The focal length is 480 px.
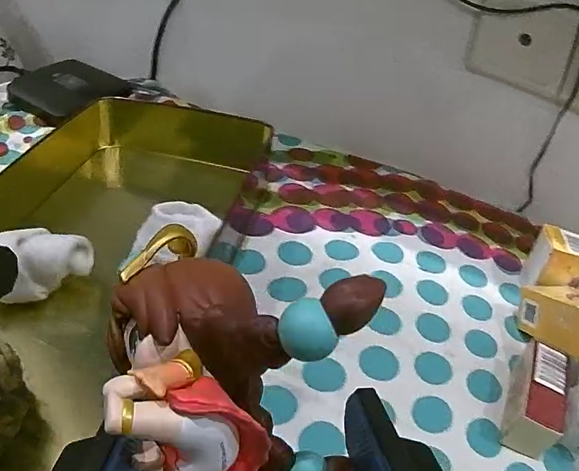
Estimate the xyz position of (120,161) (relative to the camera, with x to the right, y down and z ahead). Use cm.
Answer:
(-14.1, -6.4, 38.2)

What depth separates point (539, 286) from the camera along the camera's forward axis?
31.8cm

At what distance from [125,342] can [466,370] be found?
0.23 metres

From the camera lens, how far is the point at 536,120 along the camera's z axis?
37.5 centimetres

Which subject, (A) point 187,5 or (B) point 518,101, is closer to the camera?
(B) point 518,101

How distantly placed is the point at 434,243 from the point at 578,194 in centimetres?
17.2

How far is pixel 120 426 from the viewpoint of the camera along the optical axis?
8.1 centimetres

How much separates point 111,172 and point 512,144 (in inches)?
13.85

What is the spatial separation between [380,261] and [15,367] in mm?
247

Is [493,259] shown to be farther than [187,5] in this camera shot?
No

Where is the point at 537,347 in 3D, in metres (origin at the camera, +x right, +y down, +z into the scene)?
(0.150, 0.063, 0.252)

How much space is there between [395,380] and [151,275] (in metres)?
0.19

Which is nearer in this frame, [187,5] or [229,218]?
[229,218]

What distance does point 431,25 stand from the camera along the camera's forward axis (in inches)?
14.52

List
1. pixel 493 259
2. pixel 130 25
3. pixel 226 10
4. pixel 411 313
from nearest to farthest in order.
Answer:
pixel 411 313
pixel 493 259
pixel 226 10
pixel 130 25

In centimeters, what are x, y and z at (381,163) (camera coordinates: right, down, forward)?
(9.1, -7.1, 45.7)

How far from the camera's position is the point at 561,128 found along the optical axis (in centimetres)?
36.9

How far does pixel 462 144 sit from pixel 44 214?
14.20 inches

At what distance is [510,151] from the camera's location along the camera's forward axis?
401mm

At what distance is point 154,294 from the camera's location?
0.340 ft

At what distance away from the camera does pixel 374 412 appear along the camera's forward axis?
0.326ft

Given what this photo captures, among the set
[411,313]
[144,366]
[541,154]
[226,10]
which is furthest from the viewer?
[226,10]

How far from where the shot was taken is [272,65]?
1.449ft
